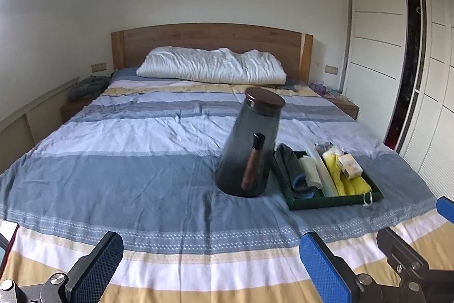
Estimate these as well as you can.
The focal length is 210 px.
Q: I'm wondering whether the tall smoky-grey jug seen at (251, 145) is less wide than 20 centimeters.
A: Yes.
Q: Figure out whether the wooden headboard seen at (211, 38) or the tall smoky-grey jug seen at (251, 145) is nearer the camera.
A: tall smoky-grey jug
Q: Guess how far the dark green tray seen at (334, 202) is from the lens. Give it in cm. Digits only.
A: 44.9
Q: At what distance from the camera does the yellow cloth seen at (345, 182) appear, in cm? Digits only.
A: 49.7
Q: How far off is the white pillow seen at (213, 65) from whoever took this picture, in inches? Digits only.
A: 52.4
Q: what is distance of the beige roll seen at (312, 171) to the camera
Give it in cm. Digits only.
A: 50.0
